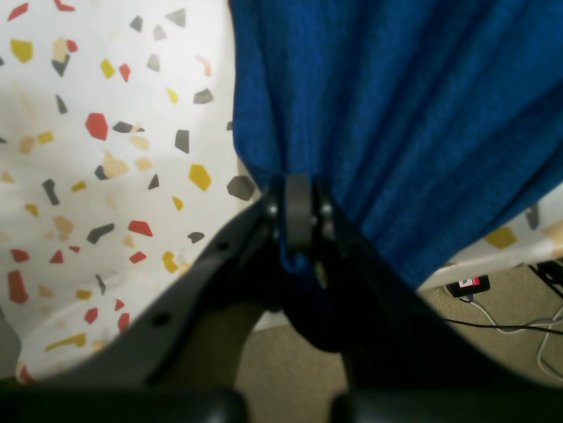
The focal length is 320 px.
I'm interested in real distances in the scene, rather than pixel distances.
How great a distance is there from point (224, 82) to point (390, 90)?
0.266 ft

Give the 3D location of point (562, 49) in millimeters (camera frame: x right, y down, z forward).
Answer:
(127, -73, 138)

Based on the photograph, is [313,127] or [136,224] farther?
[136,224]

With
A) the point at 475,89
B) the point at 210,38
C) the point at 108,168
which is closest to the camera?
the point at 475,89

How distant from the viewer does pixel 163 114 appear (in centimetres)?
17.1

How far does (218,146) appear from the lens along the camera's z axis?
0.172 meters

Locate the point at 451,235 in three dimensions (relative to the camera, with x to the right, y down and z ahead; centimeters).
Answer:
(7.8, 1.1, 14.3)

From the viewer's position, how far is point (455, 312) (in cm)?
100.7

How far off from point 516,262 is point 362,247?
4.55 inches

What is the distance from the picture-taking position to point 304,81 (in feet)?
0.454

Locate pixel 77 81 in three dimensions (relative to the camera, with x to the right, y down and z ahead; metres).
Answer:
(-0.107, -0.068, 0.172)

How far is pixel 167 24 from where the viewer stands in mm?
159

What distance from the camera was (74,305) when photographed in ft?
0.666

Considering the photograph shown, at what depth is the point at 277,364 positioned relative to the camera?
106.6 cm

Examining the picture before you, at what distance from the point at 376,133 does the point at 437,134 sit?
0.027 metres

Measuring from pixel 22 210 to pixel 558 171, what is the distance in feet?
0.930

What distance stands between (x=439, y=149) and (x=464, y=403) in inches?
5.12

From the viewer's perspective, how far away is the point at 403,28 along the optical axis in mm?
135

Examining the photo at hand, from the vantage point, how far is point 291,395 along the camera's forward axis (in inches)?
42.73

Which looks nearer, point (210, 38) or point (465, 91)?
point (465, 91)

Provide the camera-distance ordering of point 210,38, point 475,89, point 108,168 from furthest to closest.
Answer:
point 108,168 > point 210,38 > point 475,89

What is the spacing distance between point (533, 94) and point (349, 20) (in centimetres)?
8.8

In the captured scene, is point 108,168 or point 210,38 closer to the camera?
point 210,38
